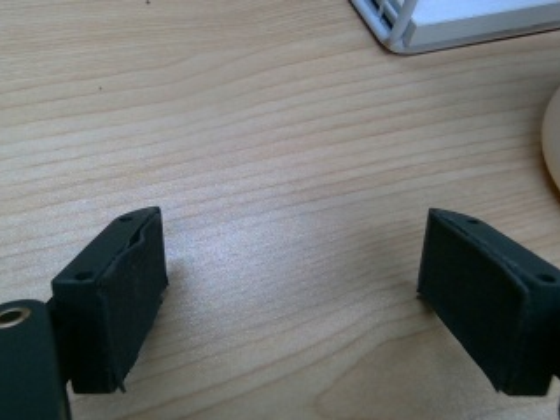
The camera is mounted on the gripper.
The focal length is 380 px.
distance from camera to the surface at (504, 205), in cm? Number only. 12.3
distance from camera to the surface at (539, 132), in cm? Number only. 14.0
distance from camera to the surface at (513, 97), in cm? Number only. 14.8
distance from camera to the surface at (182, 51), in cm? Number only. 14.9
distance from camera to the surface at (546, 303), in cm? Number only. 6.3
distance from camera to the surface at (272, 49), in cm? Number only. 15.3
